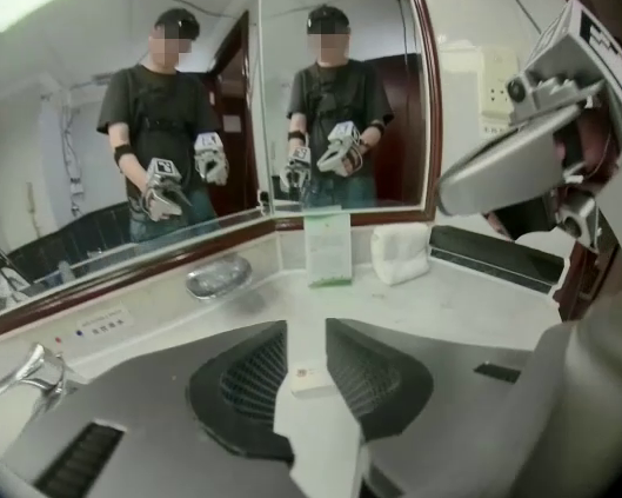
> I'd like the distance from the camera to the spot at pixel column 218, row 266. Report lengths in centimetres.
28
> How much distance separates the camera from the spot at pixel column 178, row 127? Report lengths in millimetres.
525
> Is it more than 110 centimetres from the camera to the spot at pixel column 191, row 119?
No.
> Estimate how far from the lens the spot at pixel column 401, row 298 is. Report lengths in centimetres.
32
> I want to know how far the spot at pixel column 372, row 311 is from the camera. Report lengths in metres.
0.30
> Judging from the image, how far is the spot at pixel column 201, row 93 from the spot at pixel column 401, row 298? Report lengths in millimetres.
1015
